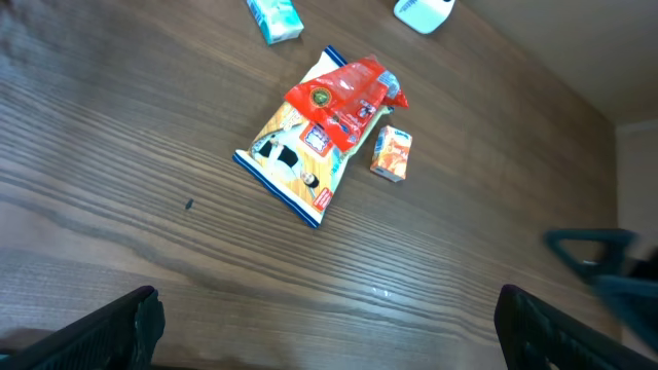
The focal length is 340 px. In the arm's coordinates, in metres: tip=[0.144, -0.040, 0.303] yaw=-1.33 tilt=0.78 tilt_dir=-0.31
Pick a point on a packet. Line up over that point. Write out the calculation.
Packet: at (293, 159)
Where the gripper would land: (194, 260)
Gap right in the image ≈ 0.100 m
Gap up in the image ≈ 0.122 m
Image right, in the arm's axes = (cos(yaw), sin(yaw)) = (cos(-1.33), sin(-1.33)) = (0.238, -0.971)
Image up, in the arm's axes = (-sin(yaw), cos(yaw)) = (0.971, 0.238)
Move = gap right * image right + gap up * image up = 0.100 * (0.238, -0.971) + 0.122 * (0.971, 0.238) = (0.142, -0.068) m
Target = tip + move = (0.144, -0.040) + (0.142, -0.068) = (0.286, -0.108) m
Distance to move = sqrt(0.142^2 + (-0.068)^2) = 0.157 m
Lined up before the move (within 0.02 m)? 0.157 >= 0.02, so no
